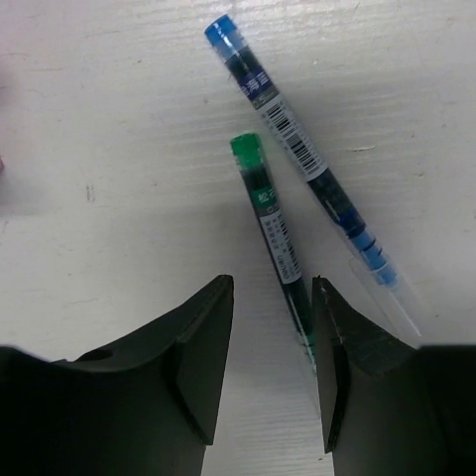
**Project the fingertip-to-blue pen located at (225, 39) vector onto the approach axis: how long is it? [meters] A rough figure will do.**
0.05 meters

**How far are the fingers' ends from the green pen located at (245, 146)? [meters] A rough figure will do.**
0.05 meters

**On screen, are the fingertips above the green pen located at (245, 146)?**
No

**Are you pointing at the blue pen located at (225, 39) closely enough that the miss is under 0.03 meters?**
No

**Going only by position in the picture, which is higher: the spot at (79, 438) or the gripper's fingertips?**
The gripper's fingertips

